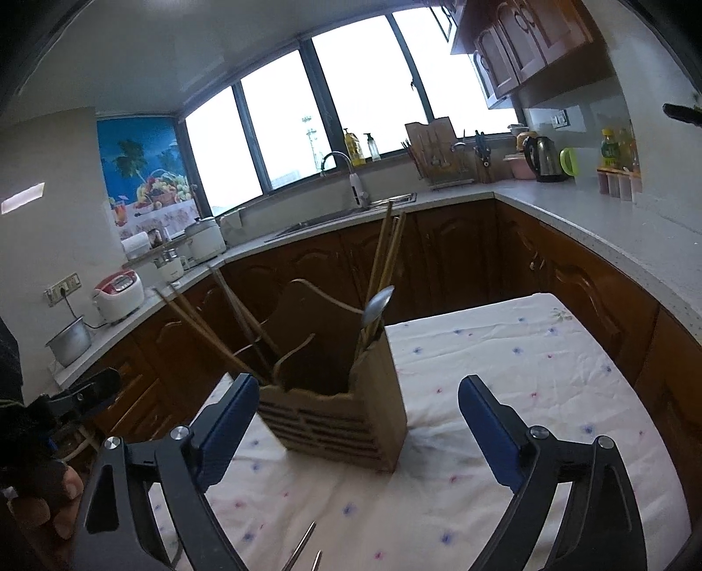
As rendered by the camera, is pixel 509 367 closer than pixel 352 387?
No

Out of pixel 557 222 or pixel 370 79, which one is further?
pixel 370 79

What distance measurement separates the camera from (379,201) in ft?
5.093

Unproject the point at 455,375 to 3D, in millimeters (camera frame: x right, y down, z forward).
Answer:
(127, 95, 321)

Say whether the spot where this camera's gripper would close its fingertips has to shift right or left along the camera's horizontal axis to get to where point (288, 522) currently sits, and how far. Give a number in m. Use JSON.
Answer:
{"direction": "left", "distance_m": 0.069}

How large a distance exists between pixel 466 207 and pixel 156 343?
145.2 centimetres

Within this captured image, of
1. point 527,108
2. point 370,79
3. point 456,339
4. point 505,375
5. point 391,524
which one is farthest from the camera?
point 370,79

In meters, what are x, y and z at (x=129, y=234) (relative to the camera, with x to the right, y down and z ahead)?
(-1.568, -0.460, 1.333)

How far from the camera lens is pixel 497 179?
4.144 feet

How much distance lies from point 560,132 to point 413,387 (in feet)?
5.179

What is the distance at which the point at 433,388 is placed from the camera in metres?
0.314

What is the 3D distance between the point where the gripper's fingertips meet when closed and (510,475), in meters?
0.085

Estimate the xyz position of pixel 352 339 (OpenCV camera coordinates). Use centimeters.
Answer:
(-0.3, 3.4, 24.0)

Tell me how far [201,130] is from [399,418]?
2620mm

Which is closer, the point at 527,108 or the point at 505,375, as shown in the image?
the point at 505,375

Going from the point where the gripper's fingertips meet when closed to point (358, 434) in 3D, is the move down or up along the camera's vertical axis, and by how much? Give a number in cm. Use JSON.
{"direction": "down", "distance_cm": 7.7}

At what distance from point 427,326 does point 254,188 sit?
199.5cm

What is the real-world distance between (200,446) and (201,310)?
1372 millimetres

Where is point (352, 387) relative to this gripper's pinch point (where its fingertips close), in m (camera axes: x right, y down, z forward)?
(-0.004, 0.024, 0.054)

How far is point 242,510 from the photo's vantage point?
21.2cm

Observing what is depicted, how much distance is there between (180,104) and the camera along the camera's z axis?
1.545 meters

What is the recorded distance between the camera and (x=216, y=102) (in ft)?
5.271

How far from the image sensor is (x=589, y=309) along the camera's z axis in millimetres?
393

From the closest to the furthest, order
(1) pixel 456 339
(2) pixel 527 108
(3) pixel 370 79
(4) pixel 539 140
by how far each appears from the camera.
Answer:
1. (1) pixel 456 339
2. (4) pixel 539 140
3. (2) pixel 527 108
4. (3) pixel 370 79

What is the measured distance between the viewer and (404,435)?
26.0 centimetres

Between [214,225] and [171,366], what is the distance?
107.4cm

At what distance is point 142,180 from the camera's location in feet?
4.640
